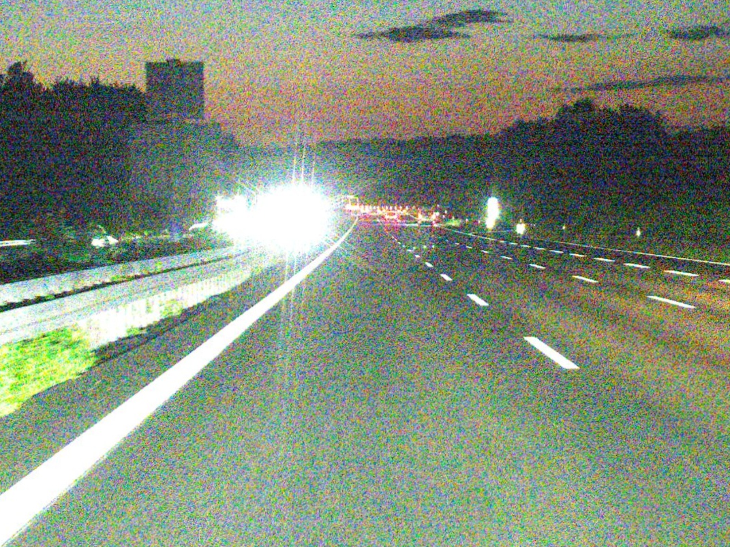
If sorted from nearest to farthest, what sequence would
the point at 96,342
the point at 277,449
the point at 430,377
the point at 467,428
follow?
the point at 277,449 → the point at 467,428 → the point at 430,377 → the point at 96,342

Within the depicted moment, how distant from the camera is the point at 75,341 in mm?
23924

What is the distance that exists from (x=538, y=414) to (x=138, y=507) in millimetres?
6626

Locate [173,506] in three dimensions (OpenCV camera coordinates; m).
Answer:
(-1.01, 1.22, 12.37)

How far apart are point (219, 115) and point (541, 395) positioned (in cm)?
3714

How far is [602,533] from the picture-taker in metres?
11.6

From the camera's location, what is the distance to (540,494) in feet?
42.9

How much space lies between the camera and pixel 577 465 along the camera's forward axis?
14.5 metres

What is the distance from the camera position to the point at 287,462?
14.6m

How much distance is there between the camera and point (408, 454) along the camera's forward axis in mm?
15218

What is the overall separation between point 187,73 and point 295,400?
125 feet

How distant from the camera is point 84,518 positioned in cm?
1183

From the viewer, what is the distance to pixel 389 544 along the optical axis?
11.1 meters

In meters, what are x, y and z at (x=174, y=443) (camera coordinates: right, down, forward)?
(-1.30, 1.15, 15.95)

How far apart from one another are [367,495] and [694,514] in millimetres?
1819

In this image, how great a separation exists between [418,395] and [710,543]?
8.91 m

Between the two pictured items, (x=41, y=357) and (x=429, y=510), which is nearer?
(x=429, y=510)

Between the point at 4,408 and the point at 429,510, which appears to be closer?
the point at 429,510

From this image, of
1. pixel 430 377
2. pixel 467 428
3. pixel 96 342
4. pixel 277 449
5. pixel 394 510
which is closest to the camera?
pixel 394 510

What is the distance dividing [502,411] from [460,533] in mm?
7357

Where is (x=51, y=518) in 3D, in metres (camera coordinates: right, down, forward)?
(-1.59, 1.24, 11.87)

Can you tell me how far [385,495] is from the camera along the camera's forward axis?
12953 millimetres

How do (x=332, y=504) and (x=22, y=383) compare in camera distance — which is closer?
(x=332, y=504)
